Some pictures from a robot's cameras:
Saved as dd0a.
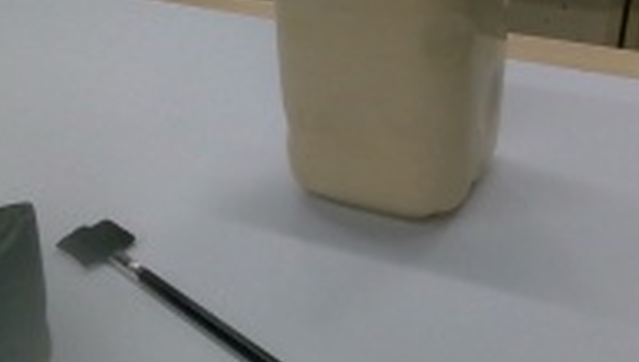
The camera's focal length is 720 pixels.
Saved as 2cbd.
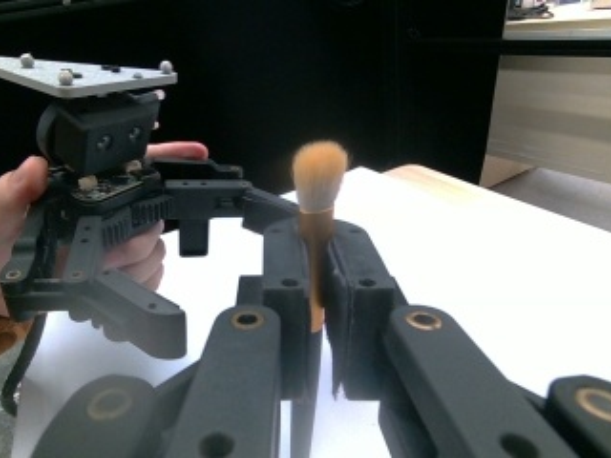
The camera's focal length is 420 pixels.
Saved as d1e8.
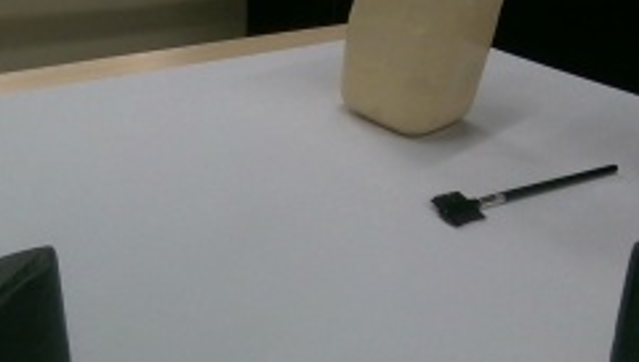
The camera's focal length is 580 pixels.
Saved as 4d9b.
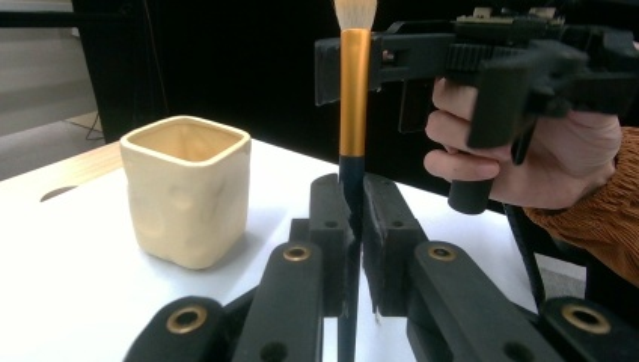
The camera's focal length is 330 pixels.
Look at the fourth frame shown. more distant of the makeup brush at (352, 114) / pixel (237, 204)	pixel (237, 204)
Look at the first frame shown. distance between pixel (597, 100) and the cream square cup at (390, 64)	189 mm
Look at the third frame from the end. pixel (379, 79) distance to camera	1495 mm
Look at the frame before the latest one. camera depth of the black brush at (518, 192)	357 mm
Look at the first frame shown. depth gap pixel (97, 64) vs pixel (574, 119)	106 mm
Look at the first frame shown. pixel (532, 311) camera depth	260 mm
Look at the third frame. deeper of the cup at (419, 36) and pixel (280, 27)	pixel (280, 27)
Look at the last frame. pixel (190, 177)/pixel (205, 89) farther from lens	pixel (205, 89)
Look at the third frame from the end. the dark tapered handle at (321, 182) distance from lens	89 mm
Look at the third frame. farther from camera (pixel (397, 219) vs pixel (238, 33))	pixel (238, 33)
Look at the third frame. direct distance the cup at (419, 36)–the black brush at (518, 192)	117 mm
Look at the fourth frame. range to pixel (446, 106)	181 mm
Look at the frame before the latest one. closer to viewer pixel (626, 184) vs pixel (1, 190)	pixel (1, 190)
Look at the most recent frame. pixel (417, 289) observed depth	62 mm
